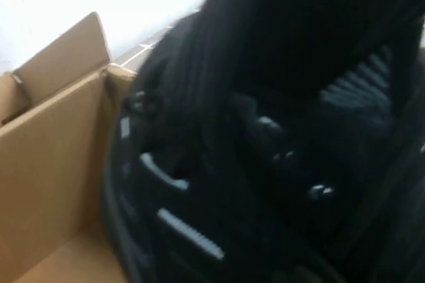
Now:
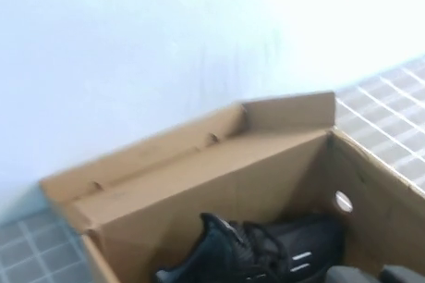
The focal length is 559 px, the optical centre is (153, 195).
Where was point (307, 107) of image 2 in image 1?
[77, 49]
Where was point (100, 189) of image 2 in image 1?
out of view
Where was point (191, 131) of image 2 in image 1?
out of view
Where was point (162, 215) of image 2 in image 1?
out of view
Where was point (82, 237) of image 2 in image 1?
out of view
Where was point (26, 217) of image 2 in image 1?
out of view
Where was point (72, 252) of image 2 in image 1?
out of view
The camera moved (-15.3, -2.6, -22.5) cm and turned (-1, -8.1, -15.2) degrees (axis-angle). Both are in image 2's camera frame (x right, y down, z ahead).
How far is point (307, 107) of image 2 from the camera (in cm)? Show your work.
In image 1: (77, 49)
Lens distortion: small
Corrected for the turn = (77, 49) rotated by (1, 8.1, 15.2) degrees = (198, 35)
Disparity in x = 198 - 307 = -109 px
Pixels from centre = 198 - 153 = 45 px
Depth = (focal length · move right - pixels from centre · move ahead) / disparity = (559 · (-15.3) - 45 · (-22.5)) / (-109) = (-8552.7 - (-1012.5)) / (-109) = -7540.2 / (-109) = 69.2 cm
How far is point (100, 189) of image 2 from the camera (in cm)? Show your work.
In image 1: out of view, so can't triangulate
Depth by eye ≈ 75.8 cm
